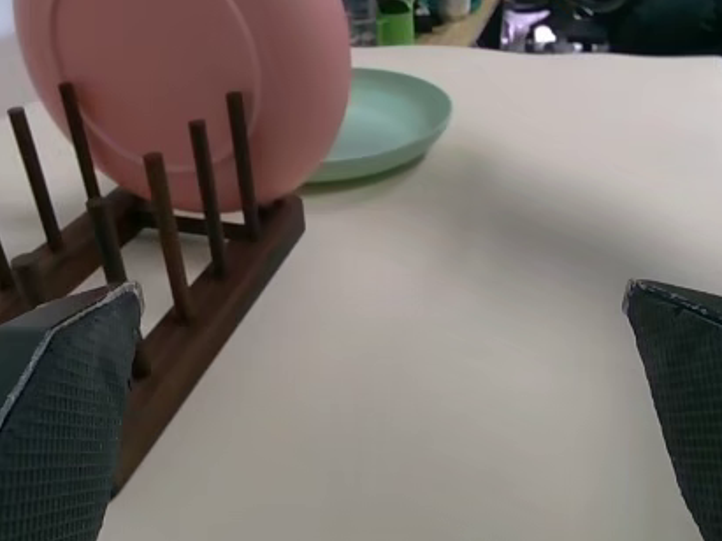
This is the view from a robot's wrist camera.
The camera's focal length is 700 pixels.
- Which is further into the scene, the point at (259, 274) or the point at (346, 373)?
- The point at (259, 274) lies farther out.
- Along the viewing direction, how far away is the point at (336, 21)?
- The camera is 31.9 cm from the point at (336, 21).
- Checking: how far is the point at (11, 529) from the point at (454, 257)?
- Best guess: 32.8 cm.
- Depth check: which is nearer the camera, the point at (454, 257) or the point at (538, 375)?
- It looks like the point at (538, 375) is nearer.
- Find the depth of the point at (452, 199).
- Around 43.4 cm.
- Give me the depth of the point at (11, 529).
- It's about 6.2 cm away.
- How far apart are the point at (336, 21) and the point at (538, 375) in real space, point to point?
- 18.3 cm
